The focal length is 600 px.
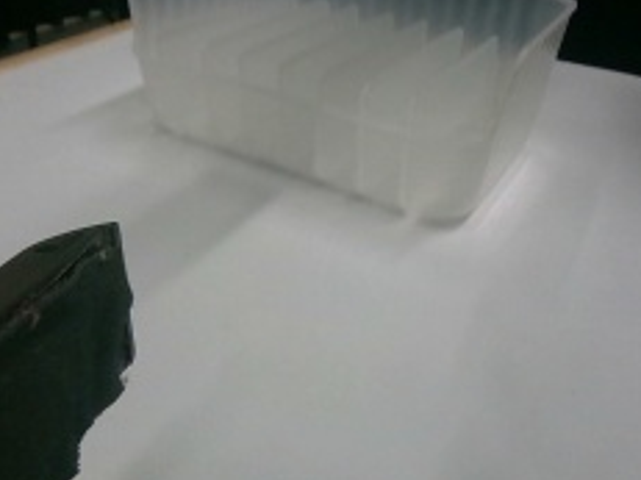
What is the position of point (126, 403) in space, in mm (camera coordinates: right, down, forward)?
(-68, 57, 217)

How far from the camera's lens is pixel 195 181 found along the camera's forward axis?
338mm

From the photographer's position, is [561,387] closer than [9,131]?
Yes

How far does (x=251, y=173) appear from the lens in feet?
1.134

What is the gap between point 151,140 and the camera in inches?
14.83

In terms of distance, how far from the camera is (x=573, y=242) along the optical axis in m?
0.297

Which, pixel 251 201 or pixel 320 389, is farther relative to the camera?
pixel 251 201

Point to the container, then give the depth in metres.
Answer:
(356,76), 0.306 metres

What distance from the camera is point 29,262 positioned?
0.261ft

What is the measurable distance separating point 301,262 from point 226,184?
0.079 metres

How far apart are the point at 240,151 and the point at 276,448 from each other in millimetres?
195

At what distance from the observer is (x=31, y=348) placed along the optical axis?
2.74 inches

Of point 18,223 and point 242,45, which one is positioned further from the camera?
point 242,45

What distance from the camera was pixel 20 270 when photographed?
0.077 meters

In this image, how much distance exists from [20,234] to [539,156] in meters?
0.295

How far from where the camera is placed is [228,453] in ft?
0.660

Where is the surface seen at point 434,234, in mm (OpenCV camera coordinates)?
(58, -3, 301)

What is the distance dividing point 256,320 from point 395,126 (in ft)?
0.358
